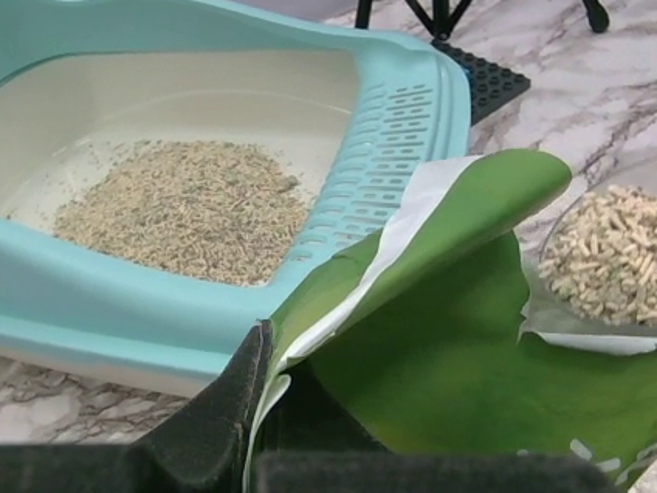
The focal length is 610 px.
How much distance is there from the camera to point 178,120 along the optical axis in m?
0.62

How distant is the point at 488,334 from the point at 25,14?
1.821ft

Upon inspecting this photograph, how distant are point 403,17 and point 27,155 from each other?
454 mm

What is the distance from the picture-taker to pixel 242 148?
0.60 m

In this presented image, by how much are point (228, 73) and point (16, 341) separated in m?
0.32

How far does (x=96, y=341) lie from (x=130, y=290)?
43 millimetres

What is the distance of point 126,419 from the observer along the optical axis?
1.355ft

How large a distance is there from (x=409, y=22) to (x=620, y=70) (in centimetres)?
24.4

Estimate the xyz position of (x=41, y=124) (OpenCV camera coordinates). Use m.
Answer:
(-0.300, -0.127, 0.622)

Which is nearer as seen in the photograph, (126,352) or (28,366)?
(126,352)

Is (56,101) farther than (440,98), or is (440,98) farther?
(56,101)

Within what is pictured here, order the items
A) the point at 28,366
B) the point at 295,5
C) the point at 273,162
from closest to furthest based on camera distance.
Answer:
1. the point at 28,366
2. the point at 273,162
3. the point at 295,5

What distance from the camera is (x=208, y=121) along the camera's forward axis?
613mm

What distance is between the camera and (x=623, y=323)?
0.555ft

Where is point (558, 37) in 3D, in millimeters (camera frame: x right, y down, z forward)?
(238, -216, 643)

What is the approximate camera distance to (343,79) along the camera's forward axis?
512mm

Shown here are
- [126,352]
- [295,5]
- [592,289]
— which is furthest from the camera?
[295,5]

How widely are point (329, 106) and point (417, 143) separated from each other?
0.17 meters

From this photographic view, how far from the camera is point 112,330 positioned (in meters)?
0.33

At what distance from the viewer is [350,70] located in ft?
1.64

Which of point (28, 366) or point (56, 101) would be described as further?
point (56, 101)

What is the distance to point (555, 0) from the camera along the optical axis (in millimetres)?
697

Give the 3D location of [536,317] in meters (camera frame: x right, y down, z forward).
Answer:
(0.055, 0.019, 0.162)
